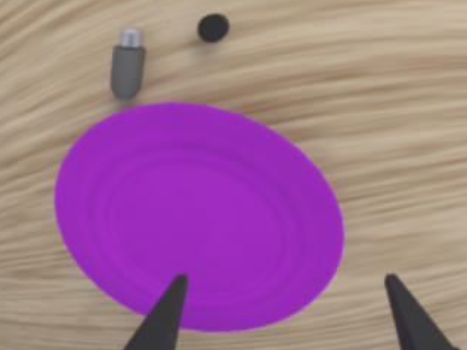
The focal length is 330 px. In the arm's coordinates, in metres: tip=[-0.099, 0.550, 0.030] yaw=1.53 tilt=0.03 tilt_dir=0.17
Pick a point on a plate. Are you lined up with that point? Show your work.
Plate: pixel (198, 214)
Spot straight below the gripper: (281, 155)
Gap right in the image ≈ -0.069 m
Gap up in the image ≈ -0.062 m
Image right, in the arm's axes = (cos(yaw), sin(yaw)) = (cos(1.53), sin(1.53)) = (0.041, 0.999)
Image up, in the arm's axes = (-sin(yaw), cos(yaw)) = (-0.999, 0.041)
Move = gap right × image right + gap up × image up = -0.069 × (0.041, 0.999) + (-0.062) × (-0.999, 0.041) = (0.059, -0.071) m
Target = tip + move = (-0.099, 0.550) + (0.059, -0.071) = (-0.040, 0.479) m
Length of the move = √(0.059² + (-0.071)²) = 0.092 m
Lined up (within 0.02 m)? 0.092 ≥ 0.02, so no
